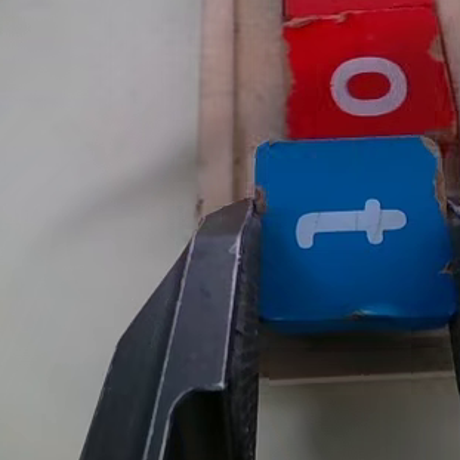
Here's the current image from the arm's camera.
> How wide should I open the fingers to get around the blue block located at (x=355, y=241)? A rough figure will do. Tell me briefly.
About 28 mm across.
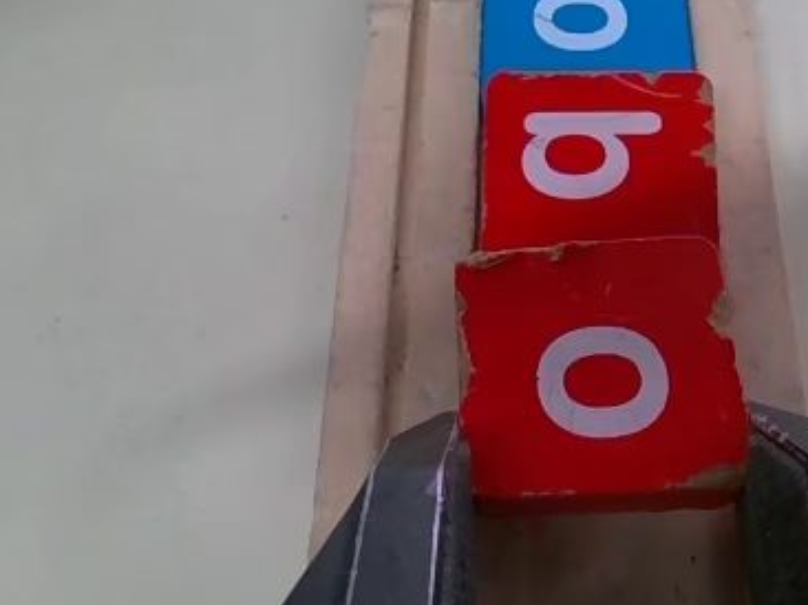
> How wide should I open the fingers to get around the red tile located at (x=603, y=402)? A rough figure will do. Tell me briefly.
About 29 mm across.
